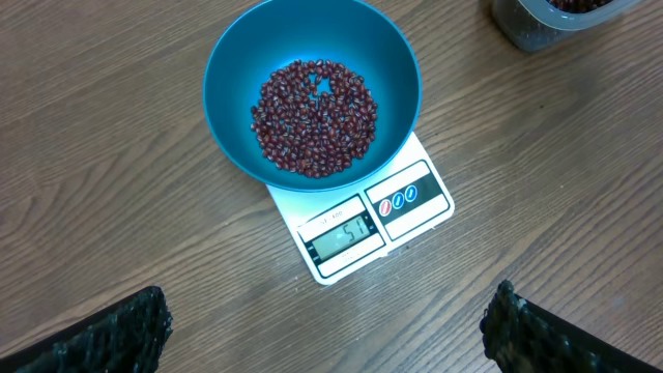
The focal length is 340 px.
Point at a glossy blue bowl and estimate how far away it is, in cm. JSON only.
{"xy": [337, 30], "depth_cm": 30.5}
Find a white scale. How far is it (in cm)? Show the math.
Pixel: (353, 222)
Endpoints: (293, 238), (434, 167)
Size in pixels = sqrt((434 - 293)^2 + (238 - 167)^2) = 158 px
True size: about 15.2 cm
Distance = focal length * true size / size in pixels = 340 * 15.2 / 158 = 32.7 cm
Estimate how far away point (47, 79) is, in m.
0.370
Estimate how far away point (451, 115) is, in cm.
36.1
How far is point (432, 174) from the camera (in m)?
0.327
